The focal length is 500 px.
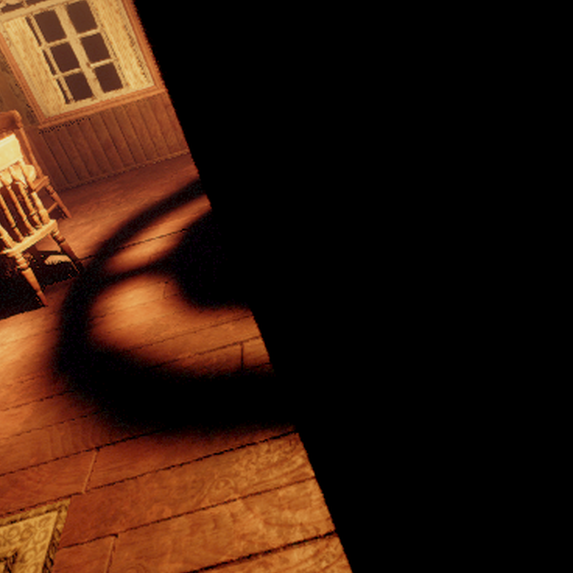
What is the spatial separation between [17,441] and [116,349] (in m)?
0.72

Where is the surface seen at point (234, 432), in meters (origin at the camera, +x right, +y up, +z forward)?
(-0.25, -0.67, 2.38)

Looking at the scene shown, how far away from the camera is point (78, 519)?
7.31 feet

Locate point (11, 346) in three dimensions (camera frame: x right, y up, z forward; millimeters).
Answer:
(-1943, -411, 3578)

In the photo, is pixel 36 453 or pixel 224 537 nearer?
pixel 224 537

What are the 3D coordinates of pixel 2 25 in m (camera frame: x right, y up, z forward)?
(-3.17, 2.91, 5.43)

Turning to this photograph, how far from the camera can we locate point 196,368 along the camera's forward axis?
2836 mm

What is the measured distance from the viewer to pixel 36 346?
3.49 m

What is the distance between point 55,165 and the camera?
6.33 meters

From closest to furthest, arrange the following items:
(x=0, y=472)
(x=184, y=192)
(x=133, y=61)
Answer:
(x=0, y=472) < (x=184, y=192) < (x=133, y=61)

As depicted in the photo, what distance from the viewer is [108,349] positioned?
322 centimetres

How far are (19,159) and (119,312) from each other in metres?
1.36

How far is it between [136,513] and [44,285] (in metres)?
2.70

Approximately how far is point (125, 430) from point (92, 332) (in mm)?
1074

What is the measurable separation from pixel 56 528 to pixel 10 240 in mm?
2270

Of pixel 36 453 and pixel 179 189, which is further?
pixel 179 189

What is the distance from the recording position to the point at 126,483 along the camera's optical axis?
231 centimetres

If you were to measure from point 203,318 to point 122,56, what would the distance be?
407 cm

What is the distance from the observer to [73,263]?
4.16 metres

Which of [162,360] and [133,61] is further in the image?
[133,61]

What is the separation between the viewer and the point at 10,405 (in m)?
3.02

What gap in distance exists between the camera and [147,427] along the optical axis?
101 inches

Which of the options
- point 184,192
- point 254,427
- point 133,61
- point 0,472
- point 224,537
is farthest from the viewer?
point 133,61
